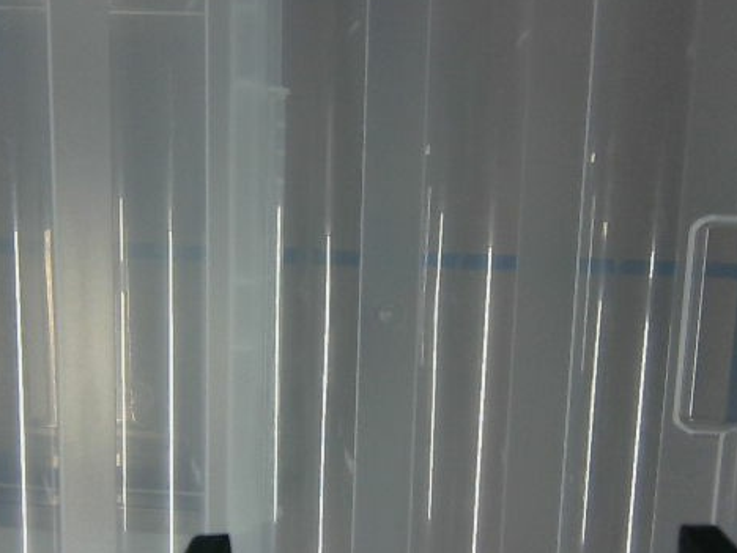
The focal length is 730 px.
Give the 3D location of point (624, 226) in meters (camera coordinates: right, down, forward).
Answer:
(0.164, -0.032, 0.460)

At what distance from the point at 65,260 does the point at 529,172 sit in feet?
0.99

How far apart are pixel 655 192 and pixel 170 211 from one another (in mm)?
308

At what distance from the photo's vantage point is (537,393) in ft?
1.56

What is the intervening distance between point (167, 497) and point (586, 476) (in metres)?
0.28

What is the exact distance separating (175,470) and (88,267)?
5.73 inches

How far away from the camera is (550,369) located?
474 mm

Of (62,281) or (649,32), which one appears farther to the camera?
(62,281)

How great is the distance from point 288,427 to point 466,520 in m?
0.14

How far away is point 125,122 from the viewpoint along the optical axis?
1.506 feet

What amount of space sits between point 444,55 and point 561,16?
7.6cm

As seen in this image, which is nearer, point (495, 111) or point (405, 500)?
point (495, 111)

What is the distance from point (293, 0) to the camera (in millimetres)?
450

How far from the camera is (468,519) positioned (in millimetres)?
490

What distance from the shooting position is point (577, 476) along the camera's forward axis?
0.48 metres

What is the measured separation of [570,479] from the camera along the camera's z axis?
0.48 meters

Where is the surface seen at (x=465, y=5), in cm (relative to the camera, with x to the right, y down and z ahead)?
(6.0, -16.7, 44.6)

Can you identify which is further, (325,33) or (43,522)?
(43,522)

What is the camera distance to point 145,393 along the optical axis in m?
0.49

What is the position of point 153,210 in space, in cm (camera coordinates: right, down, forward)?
(-13.6, -4.2, 46.8)

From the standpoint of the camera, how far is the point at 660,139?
0.45 m
